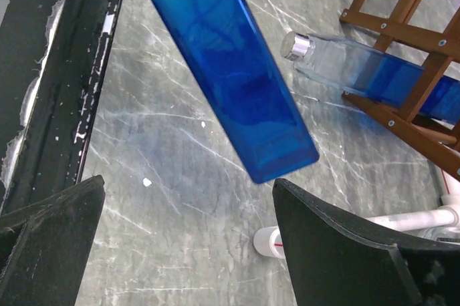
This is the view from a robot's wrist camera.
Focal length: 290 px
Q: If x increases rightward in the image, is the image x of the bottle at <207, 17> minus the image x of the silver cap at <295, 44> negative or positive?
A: Negative.
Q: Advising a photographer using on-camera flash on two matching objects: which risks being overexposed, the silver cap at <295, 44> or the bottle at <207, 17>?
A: The bottle.
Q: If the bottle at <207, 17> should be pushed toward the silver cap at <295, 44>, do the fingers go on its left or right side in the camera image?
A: Left.
